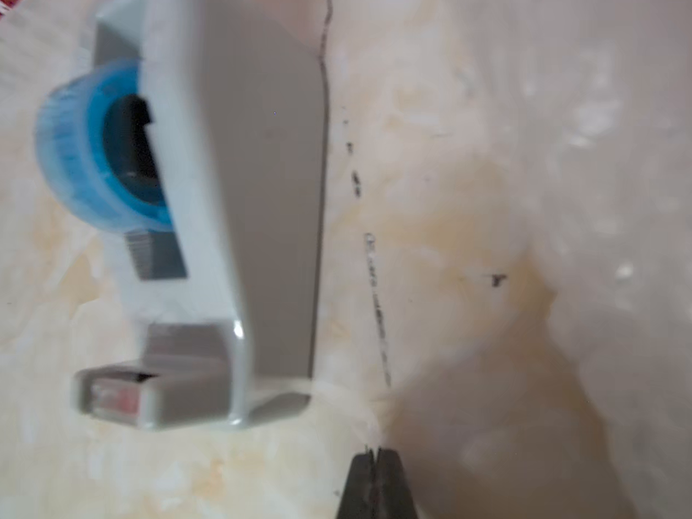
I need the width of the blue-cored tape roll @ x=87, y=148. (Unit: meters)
Around 0.024 meters across.
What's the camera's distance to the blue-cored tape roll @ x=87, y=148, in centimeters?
Estimated at 8.3 centimeters.
